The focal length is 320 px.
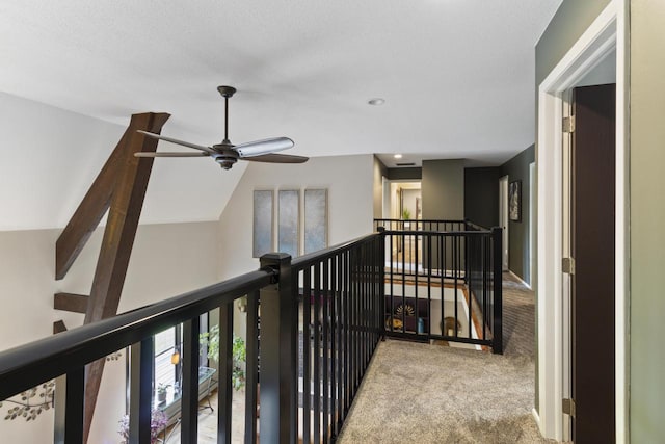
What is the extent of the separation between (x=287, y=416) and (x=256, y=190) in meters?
6.09

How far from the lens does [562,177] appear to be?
1.61 meters

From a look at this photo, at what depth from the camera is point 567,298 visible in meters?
1.61

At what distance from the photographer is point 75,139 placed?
3605mm

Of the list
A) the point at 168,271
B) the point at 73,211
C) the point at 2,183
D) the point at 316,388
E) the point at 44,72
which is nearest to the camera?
the point at 316,388

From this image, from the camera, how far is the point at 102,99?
10.1ft

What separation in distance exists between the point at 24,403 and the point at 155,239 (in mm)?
2601

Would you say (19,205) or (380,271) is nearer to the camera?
(380,271)

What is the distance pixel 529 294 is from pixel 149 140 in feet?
18.2

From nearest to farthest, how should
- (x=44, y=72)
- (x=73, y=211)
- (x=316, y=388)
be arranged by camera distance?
(x=316, y=388) → (x=44, y=72) → (x=73, y=211)

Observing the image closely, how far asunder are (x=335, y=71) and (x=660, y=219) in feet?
7.19

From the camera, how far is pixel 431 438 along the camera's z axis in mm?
1680

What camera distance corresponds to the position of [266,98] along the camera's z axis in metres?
3.11

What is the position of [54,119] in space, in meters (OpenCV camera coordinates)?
(-2.84, -1.05, 3.29)

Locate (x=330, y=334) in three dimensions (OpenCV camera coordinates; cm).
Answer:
(-1, 56, 162)

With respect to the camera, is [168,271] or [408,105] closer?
[408,105]

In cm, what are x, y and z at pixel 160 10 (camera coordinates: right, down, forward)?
(-95, -116, 177)

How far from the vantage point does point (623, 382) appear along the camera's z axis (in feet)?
3.22

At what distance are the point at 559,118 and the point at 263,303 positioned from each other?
169 centimetres

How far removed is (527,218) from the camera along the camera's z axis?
544 centimetres

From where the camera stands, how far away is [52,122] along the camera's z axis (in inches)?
130

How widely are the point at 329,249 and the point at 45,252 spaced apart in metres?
4.36

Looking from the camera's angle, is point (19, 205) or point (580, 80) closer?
point (580, 80)
